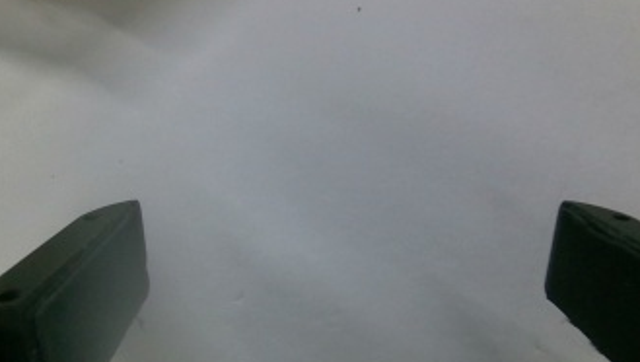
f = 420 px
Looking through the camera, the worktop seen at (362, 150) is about 6 in away.
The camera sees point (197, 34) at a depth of 7 in.
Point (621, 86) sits 7 in from the camera.
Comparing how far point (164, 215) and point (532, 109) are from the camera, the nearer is point (164, 215).
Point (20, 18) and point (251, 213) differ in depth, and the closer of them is point (251, 213).
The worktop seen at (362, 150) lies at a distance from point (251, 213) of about 2 in.
